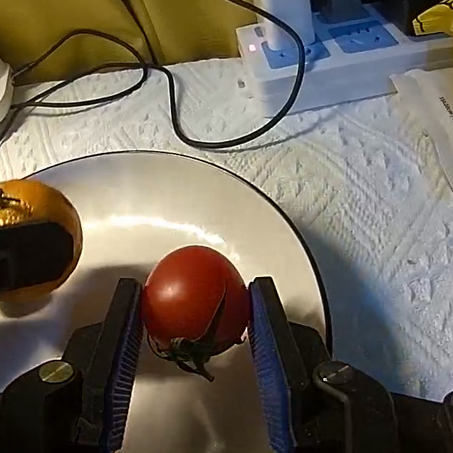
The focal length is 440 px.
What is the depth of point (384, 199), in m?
0.178
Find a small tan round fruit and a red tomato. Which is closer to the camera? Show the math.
Small tan round fruit: pixel (8, 201), depth ≈ 13.4 cm
Red tomato: pixel (186, 285), depth ≈ 11.1 cm
Depths: 11.1 < 13.4
Closer: red tomato
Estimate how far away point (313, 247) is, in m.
0.171
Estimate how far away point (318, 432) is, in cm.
6.7
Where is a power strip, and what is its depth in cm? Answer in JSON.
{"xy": [352, 57], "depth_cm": 22.0}
